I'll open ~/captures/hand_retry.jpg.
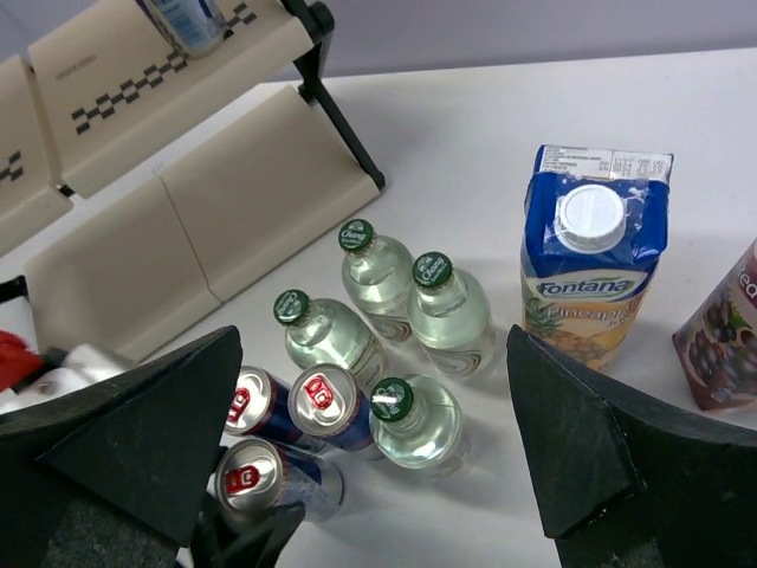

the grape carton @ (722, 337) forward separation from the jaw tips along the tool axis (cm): 9
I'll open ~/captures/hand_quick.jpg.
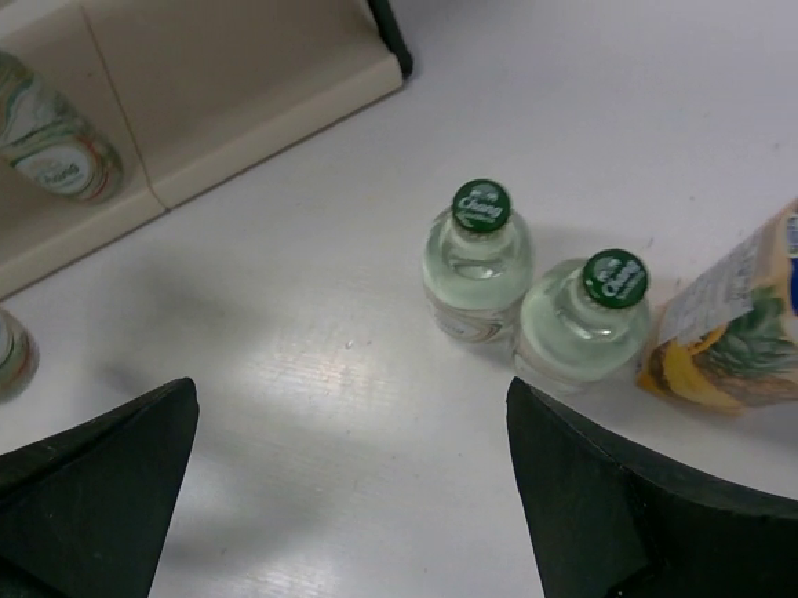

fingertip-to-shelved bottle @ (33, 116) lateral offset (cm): left 22
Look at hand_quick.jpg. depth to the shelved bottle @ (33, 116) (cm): 36
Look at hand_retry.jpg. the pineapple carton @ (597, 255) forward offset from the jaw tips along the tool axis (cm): 7
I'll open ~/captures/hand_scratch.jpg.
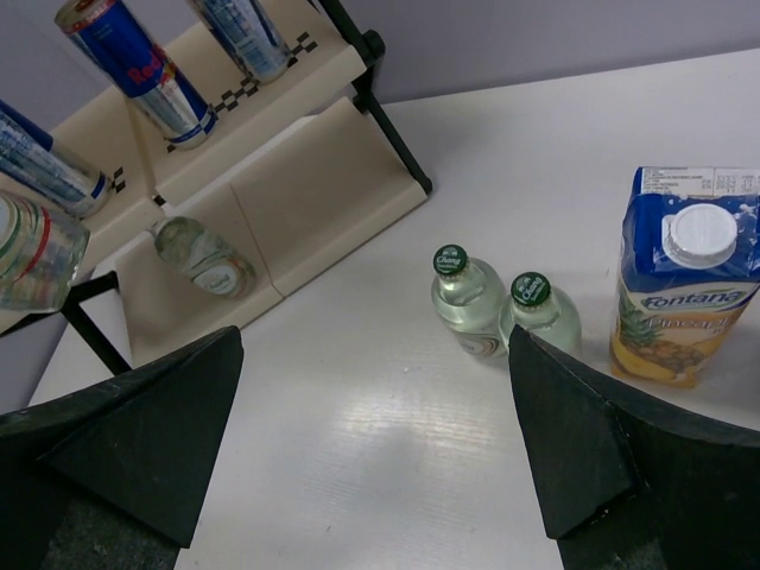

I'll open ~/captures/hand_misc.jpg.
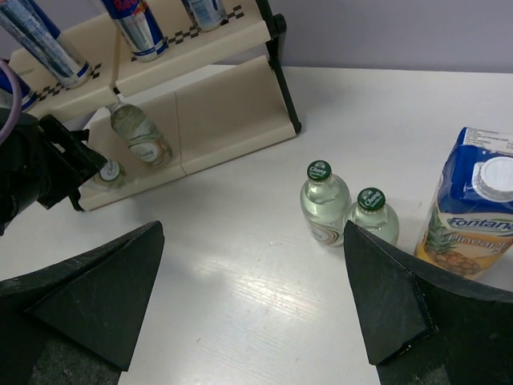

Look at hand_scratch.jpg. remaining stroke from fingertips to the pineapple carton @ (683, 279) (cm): 8
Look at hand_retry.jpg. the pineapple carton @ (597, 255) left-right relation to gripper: right
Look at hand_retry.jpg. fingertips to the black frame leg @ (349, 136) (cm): 44
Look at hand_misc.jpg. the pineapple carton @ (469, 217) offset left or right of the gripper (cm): right 17
